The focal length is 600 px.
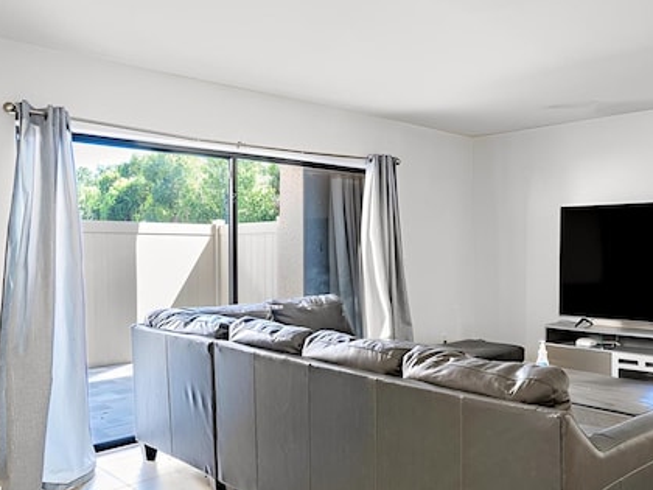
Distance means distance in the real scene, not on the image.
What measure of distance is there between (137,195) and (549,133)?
3.74 m

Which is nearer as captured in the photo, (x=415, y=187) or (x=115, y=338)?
(x=115, y=338)

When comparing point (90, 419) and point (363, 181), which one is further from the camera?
point (363, 181)

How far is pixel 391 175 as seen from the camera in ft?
17.2

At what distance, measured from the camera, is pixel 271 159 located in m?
4.69

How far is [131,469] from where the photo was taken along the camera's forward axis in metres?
3.55

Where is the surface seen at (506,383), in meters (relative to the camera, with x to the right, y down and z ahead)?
(0.55, 0.42, 1.79)

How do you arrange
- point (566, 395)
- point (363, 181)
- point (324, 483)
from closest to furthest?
point (566, 395) < point (324, 483) < point (363, 181)

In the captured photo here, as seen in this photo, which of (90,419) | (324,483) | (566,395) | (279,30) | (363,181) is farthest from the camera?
(363,181)

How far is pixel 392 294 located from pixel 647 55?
2632 mm

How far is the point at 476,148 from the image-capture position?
20.3 ft

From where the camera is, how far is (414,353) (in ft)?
7.09

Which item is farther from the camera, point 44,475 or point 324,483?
point 44,475

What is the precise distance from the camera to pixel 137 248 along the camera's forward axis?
4.10 meters

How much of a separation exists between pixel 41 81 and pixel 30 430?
1.87 m

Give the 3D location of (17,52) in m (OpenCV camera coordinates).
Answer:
(-1.65, -1.03, 3.36)

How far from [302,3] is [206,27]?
59cm

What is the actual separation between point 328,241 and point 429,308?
133 cm

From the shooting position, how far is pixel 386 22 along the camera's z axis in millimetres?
3027

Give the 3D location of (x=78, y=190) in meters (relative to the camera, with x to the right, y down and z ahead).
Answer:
(-1.47, -0.32, 3.69)

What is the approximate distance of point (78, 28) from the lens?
3169mm

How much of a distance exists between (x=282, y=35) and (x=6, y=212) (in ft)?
5.67

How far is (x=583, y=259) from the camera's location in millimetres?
5034
